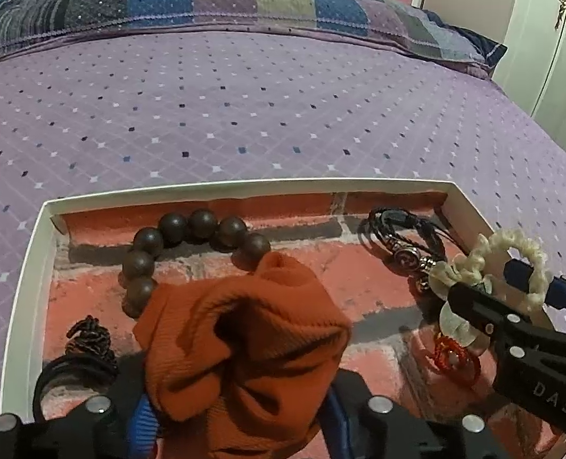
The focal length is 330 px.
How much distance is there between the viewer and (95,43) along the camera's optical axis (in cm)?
56.9

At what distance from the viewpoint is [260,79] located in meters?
0.44

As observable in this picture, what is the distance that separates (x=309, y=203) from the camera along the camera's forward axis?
0.24 meters

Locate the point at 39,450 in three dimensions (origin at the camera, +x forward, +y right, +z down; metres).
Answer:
(0.049, -0.058, 0.054)

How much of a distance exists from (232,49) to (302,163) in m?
0.41

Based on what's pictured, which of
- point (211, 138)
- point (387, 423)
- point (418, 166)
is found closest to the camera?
point (387, 423)

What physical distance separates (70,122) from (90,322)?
27.8 centimetres

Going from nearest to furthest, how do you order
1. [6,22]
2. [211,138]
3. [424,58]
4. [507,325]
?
[507,325]
[211,138]
[6,22]
[424,58]

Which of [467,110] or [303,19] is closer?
[467,110]

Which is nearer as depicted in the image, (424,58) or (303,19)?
(303,19)

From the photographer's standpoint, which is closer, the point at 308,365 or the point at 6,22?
the point at 308,365

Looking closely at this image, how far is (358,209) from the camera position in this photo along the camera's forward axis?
257mm

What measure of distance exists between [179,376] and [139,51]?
24.57 inches

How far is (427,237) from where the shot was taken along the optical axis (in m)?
0.25

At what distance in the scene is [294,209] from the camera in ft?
0.78

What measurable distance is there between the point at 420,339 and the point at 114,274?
7.62 inches

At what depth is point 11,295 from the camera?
15.0 cm

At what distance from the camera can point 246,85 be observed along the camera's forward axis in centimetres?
41.3

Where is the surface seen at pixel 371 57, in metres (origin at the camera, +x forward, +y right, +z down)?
(0.720, 0.232, -0.428)

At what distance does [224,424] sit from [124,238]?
15.0 cm

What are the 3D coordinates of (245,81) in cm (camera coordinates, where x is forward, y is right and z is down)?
(42.6, -4.6, -20.9)

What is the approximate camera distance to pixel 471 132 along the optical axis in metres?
0.49

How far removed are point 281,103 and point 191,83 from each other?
126mm
